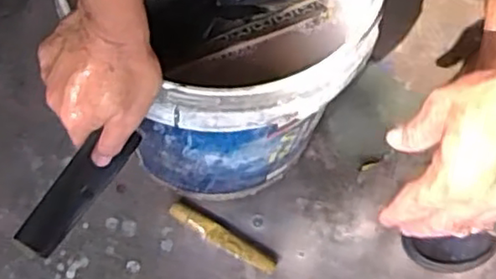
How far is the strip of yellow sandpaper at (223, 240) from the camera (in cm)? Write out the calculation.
Edge pixels: (171, 204), (276, 268)
Physical size ≈ 14.7 cm
Size in the image = √((276 - 171)² + (268 - 204)²) = 123 px
Focal length ≈ 660 px
Depth = focal length · physical size / size in the image = 660 · 14.7 / 123 = 78.9 cm
